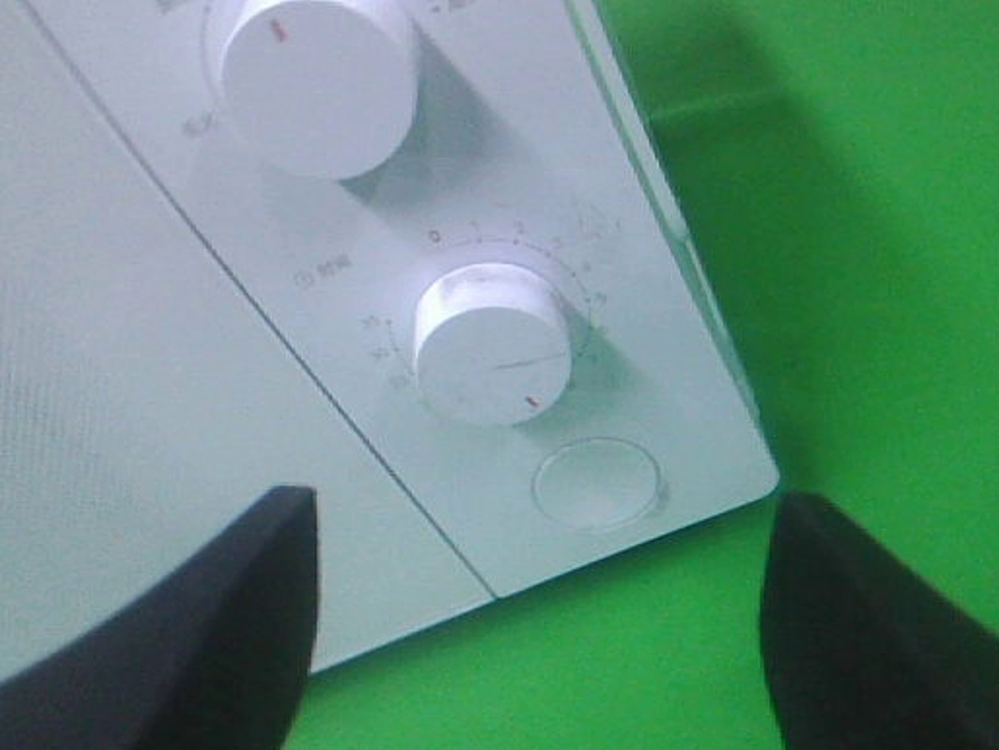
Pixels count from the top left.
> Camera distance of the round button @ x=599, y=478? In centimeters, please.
26.2 cm
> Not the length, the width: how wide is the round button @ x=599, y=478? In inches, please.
1.4 in
